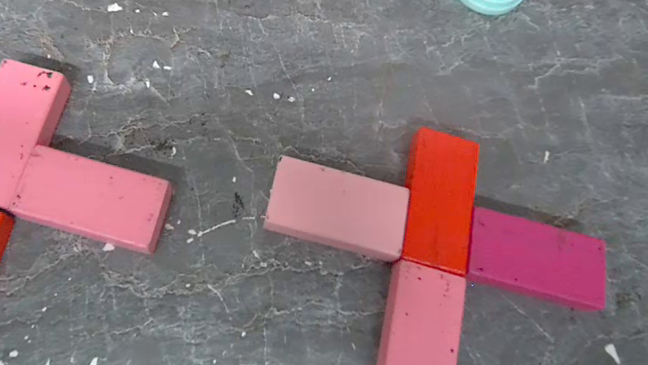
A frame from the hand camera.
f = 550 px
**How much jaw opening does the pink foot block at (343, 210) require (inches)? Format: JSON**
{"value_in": 1.2}

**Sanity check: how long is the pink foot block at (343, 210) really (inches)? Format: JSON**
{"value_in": 2.3}

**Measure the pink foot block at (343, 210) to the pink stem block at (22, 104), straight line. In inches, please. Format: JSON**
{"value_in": 5.8}

